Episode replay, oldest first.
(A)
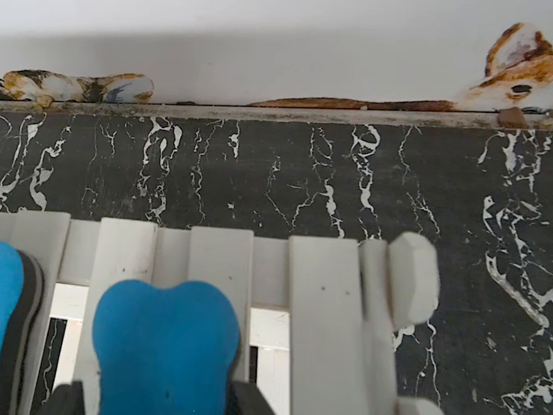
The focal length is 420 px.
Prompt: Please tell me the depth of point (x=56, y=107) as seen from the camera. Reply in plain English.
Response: It's 18 inches away.

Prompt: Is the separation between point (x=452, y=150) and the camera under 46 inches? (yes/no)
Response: Yes

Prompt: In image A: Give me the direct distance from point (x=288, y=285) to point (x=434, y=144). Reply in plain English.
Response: 15 inches

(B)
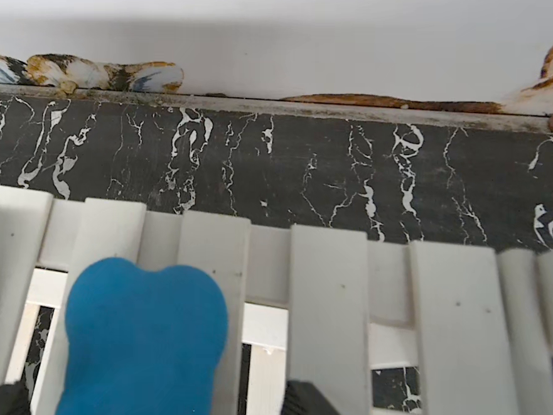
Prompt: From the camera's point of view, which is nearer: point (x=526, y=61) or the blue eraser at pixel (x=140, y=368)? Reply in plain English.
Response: I'd say the blue eraser at pixel (x=140, y=368).

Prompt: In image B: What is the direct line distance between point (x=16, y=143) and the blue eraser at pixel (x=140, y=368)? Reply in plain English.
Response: That's roughly 17 inches.

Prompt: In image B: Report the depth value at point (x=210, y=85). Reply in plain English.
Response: Somewhere near 19 inches.

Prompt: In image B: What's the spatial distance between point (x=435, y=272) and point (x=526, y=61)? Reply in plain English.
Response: 15 inches or so.

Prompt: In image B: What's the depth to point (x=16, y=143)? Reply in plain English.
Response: I'd estimate 17 inches.

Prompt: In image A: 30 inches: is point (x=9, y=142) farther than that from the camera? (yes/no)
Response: No

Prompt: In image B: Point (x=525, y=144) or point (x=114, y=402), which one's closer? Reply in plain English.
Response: It's point (x=114, y=402).

